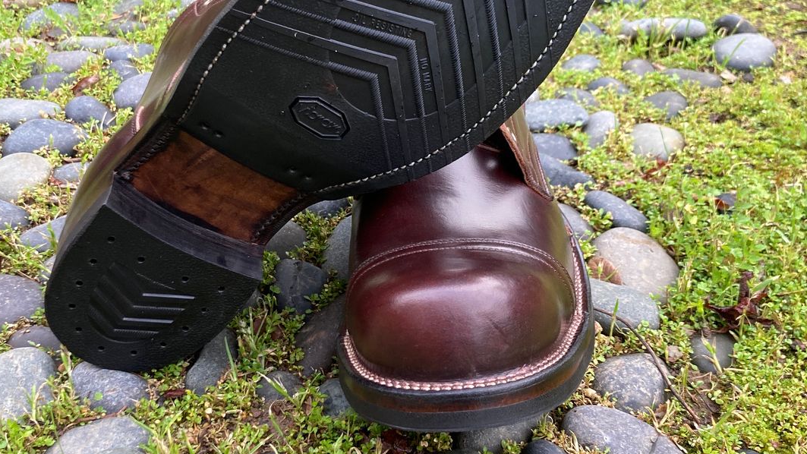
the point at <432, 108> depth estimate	465 millimetres
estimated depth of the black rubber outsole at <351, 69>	456 millimetres
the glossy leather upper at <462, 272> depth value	476 millimetres
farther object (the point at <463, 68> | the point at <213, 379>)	the point at <213, 379>
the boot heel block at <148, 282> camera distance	510 millimetres
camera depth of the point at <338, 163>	479 millimetres
